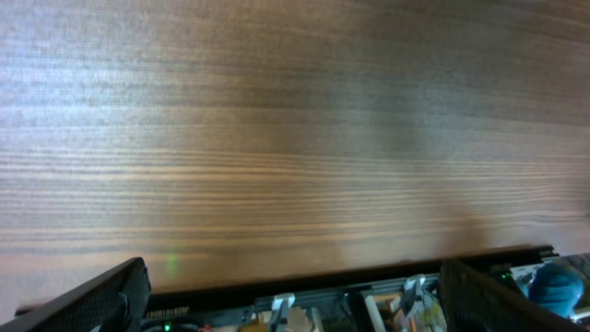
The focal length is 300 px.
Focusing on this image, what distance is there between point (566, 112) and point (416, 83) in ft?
0.52

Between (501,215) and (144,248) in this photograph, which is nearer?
(144,248)

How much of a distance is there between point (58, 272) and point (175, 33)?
0.862 ft

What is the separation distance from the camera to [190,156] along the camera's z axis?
0.20 m

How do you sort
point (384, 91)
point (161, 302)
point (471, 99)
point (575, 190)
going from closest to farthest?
point (384, 91), point (471, 99), point (161, 302), point (575, 190)

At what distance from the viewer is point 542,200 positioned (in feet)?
1.21

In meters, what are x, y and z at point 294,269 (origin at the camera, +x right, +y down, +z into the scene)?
(-0.002, 0.128, 0.371)

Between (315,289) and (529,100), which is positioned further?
(315,289)

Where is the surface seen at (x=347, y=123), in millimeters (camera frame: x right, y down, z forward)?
(35, -30, 205)

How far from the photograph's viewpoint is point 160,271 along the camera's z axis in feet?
1.01

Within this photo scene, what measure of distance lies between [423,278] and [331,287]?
5.68 inches

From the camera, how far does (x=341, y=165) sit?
0.24 meters

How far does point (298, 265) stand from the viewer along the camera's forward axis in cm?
36.3

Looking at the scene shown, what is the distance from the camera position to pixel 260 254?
0.32 meters

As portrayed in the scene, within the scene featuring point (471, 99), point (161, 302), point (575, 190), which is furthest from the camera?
point (575, 190)

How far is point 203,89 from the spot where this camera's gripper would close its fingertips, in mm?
114

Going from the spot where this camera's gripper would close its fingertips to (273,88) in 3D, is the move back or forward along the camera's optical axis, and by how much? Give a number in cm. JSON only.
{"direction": "forward", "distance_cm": 7.7}

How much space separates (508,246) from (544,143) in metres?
0.27

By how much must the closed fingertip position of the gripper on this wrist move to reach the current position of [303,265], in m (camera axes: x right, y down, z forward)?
(0.010, 0.087, 0.272)

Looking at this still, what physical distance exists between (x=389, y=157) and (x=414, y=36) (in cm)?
10.1

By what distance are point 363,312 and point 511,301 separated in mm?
379

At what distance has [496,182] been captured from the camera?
1.014ft

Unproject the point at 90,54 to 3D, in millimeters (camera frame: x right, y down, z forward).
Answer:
(-96, -52, 139)

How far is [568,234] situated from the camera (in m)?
0.49

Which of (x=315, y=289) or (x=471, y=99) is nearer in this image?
(x=471, y=99)

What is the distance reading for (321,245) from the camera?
337mm

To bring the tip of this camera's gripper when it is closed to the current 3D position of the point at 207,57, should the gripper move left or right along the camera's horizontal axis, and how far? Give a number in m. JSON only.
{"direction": "left", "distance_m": 0.044}
